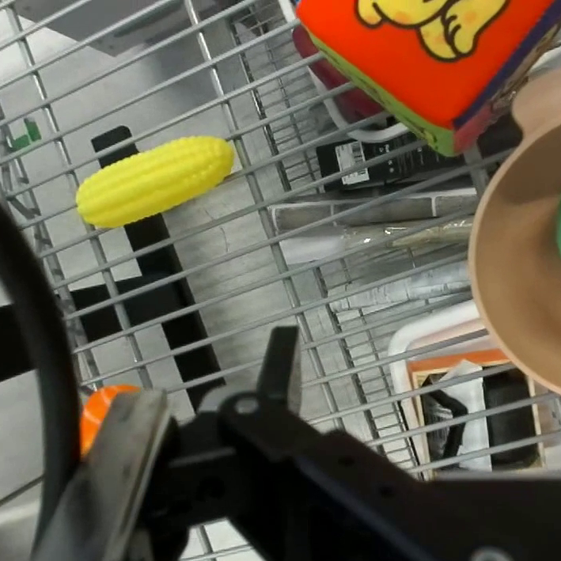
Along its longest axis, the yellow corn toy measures 9.0 cm.
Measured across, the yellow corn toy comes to 3.1 cm.
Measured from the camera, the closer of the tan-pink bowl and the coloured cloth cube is the coloured cloth cube.
